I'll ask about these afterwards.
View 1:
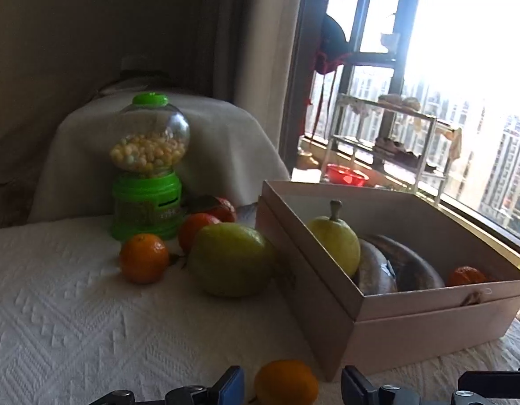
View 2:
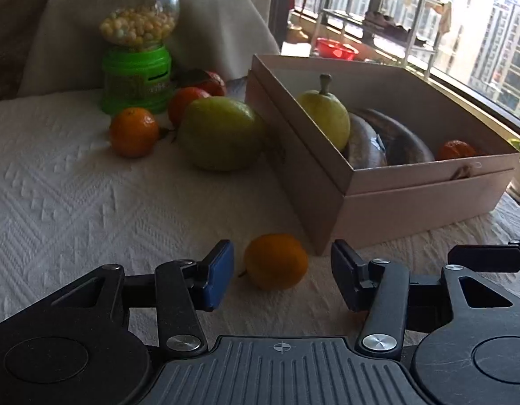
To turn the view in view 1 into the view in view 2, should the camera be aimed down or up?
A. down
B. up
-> A.
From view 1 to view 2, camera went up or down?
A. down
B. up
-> A.
